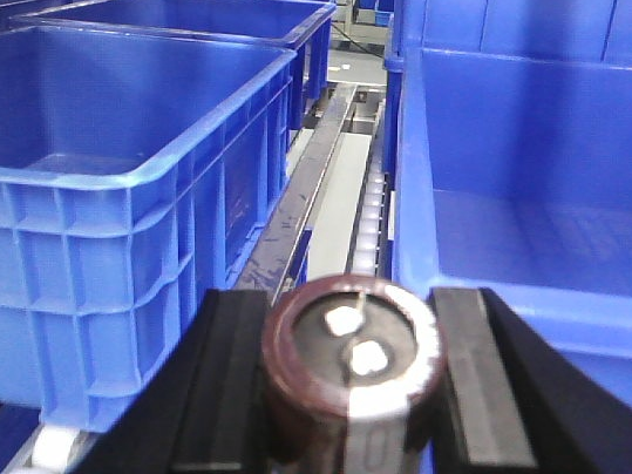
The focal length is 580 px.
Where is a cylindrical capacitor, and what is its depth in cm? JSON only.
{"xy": [353, 350], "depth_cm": 8.3}
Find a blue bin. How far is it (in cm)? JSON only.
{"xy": [129, 156], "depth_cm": 73.0}
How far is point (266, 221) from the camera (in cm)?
60.5
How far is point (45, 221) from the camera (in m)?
0.30
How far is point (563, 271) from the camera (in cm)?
55.6
